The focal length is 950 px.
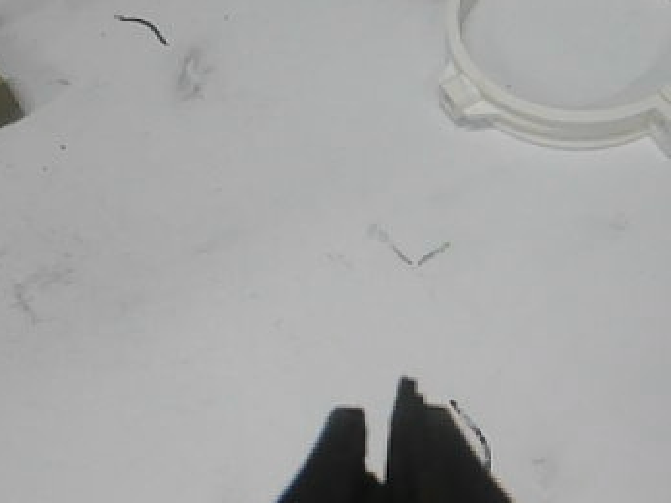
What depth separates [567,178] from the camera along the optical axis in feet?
1.33

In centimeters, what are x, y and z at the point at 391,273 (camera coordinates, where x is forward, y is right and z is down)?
(39.4, 2.3, 0.9)

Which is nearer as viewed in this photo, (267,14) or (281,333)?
(281,333)

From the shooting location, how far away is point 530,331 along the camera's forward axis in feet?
1.23

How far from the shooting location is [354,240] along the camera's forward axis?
0.40 metres

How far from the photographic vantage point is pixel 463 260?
0.39m

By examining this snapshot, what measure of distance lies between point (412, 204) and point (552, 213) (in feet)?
0.20

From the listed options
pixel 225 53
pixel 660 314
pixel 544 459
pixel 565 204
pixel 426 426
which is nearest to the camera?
pixel 426 426

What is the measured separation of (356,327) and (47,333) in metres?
0.13

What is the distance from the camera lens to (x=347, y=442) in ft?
0.37

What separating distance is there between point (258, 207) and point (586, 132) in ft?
0.48

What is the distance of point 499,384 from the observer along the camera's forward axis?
1.198ft

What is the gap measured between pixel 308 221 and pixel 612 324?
0.14 meters

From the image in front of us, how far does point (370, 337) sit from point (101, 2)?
23.2cm

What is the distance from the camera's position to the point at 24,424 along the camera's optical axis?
1.248ft

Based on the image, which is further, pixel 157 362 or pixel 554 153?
pixel 554 153

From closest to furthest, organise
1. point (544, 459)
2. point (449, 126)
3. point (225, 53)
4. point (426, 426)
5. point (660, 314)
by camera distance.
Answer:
point (426, 426) < point (544, 459) < point (660, 314) < point (449, 126) < point (225, 53)

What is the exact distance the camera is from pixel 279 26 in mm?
468

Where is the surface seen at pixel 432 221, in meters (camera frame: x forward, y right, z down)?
(0.404, 0.042, -0.013)

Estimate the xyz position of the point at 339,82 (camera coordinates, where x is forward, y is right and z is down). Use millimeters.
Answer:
(447, 2, -80)

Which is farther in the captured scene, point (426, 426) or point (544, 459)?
point (544, 459)

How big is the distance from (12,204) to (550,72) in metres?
0.25

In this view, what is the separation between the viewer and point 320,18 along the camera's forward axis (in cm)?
46.8
